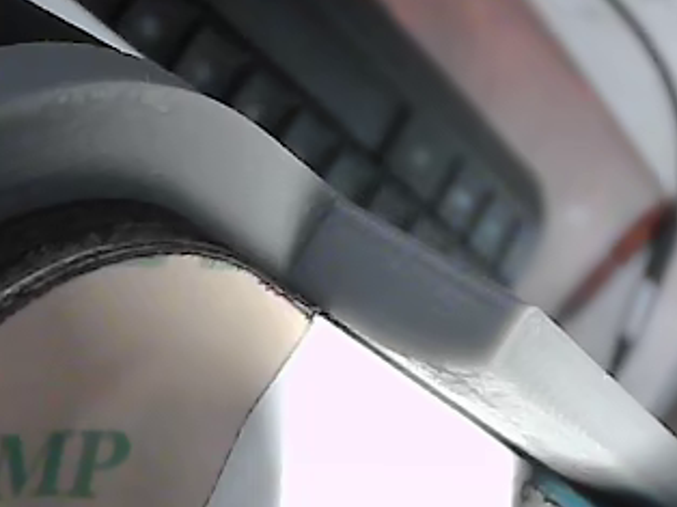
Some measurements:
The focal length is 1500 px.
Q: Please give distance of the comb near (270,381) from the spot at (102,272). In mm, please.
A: There isn't a comb in this view.
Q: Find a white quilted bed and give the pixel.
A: I don't see the white quilted bed anywhere in the frame.
